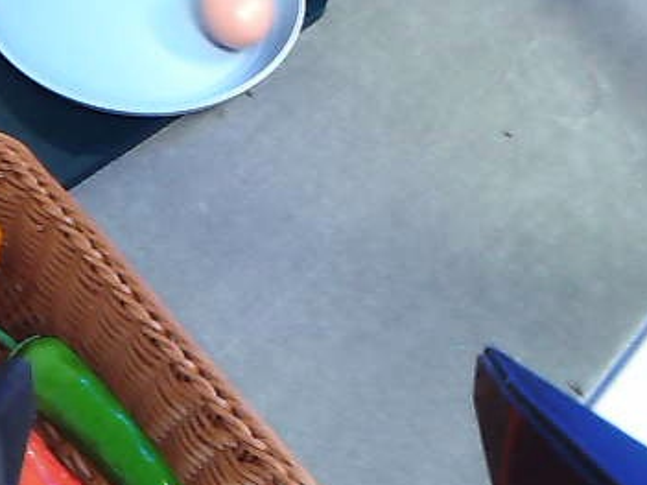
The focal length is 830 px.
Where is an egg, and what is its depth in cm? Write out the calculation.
Location: (236, 6)
Edge pixels: (201, 5), (273, 5)
Apparent size = 273 - 201 = 72 px
Physical size ~ 4.5 cm
Distance = focal length * physical size / apparent size = 830 * 4.5 / 72 = 51.9 cm
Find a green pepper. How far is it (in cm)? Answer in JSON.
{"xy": [78, 402], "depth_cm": 36.3}
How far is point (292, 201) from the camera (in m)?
0.48
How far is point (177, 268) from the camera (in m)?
0.45
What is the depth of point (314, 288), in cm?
45.8
